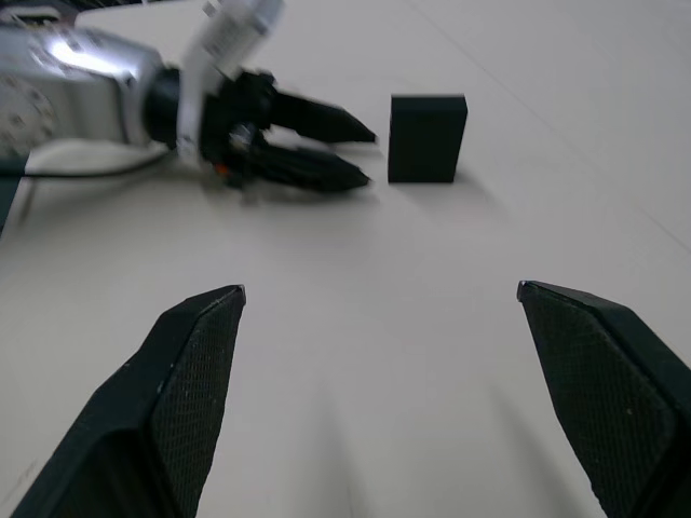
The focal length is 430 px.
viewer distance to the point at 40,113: 0.246 metres
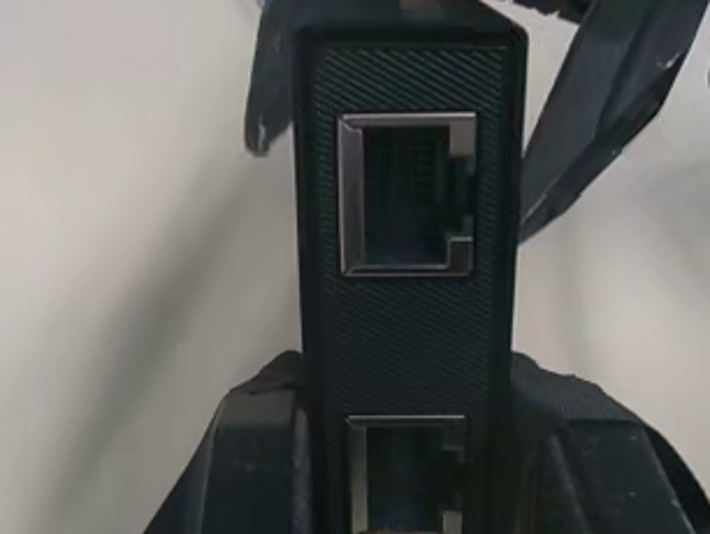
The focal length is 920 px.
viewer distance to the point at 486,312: 0.087 metres
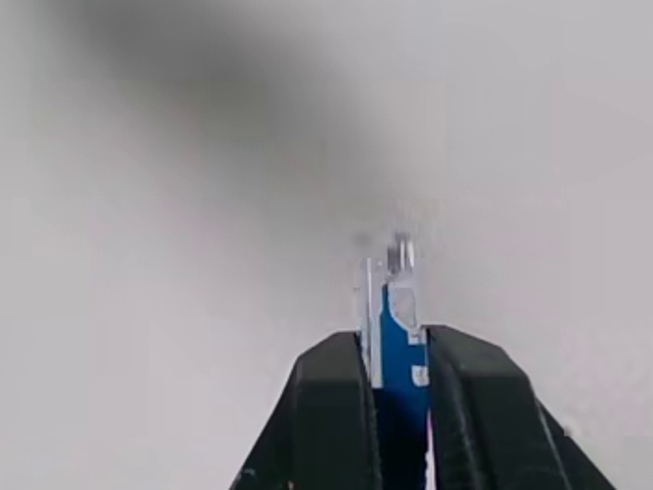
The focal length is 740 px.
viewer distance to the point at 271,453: 0.071 metres
